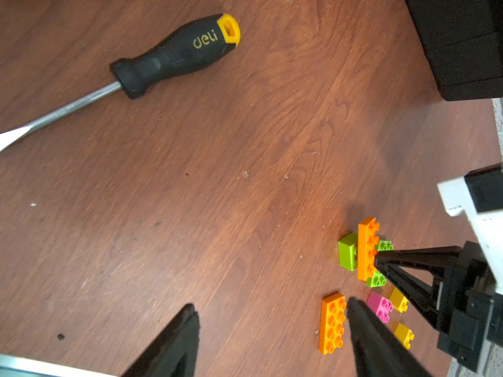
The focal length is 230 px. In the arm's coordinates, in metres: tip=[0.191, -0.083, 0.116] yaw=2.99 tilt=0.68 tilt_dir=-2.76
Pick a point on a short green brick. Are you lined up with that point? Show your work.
Short green brick: at (347, 253)
Where the gripper would land if it went straight down: (197, 225)
Error right in the picture ~ 0.171 m
Error up in the picture ~ -0.063 m
Picture right, in the arm's axes = (cos(yaw), sin(yaw)) = (cos(2.99), sin(2.99)) = (-0.989, 0.151)
Picture up, in the arm's axes = (-sin(yaw), cos(yaw)) = (-0.151, -0.989)
Move = error right * picture right + error up * picture up = 0.171 * (-0.989, 0.151) + (-0.063) * (-0.151, -0.989) = (-0.160, 0.088) m
New position = tip + move = (0.191, -0.083) + (-0.160, 0.088) = (0.031, 0.005) m
Length of the move = sqrt((-0.160)**2 + 0.088**2) = 0.183 m
Lined up (within 0.02 m)? 0.183 >= 0.02, so no
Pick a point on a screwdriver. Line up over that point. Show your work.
Screwdriver: at (174, 54)
Where the gripper would land if it went straight down: (197, 225)
Error right in the picture ~ -0.015 m
Error up in the picture ~ 0.116 m
Picture right, in the arm's axes = (cos(yaw), sin(yaw)) = (cos(2.99), sin(2.99)) = (-0.989, 0.151)
Picture up, in the arm's axes = (-sin(yaw), cos(yaw)) = (-0.151, -0.989)
Move = error right * picture right + error up * picture up = -0.015 * (-0.989, 0.151) + 0.116 * (-0.151, -0.989) = (-0.003, -0.117) m
New position = tip + move = (0.191, -0.083) + (-0.003, -0.117) = (0.188, -0.200) m
Length of the move = sqrt((-0.003)**2 + (-0.117)**2) = 0.117 m
Lined up before the move (within 0.02 m)? 0.117 >= 0.02, so no
